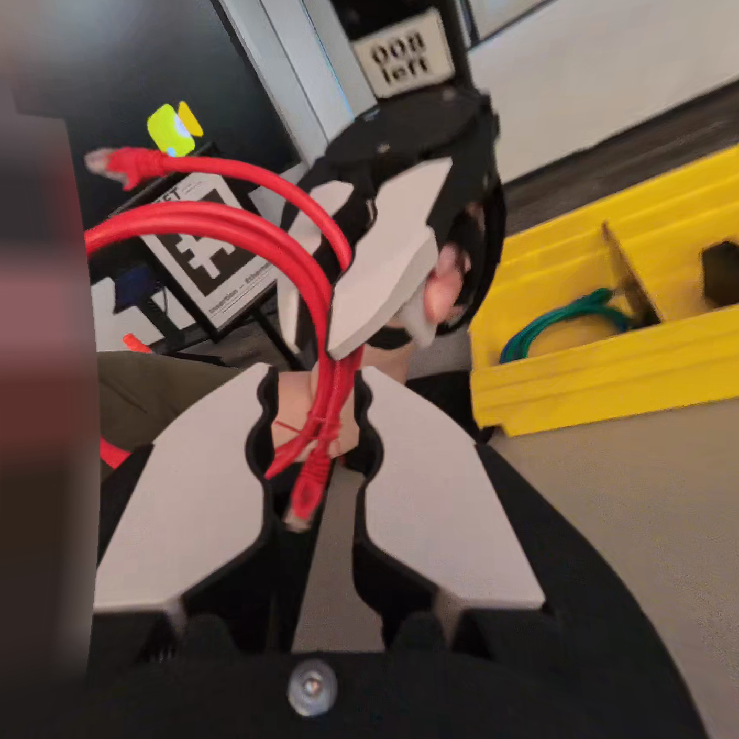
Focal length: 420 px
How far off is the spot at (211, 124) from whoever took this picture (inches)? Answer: 49.8 inches
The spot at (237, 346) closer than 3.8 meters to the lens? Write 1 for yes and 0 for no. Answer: 1
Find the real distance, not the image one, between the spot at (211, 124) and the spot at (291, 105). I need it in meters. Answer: 1.388 meters
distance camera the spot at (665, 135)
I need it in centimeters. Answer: 231.9 centimeters
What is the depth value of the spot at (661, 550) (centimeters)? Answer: 30.6 centimeters
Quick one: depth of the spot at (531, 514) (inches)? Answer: 3.2 inches
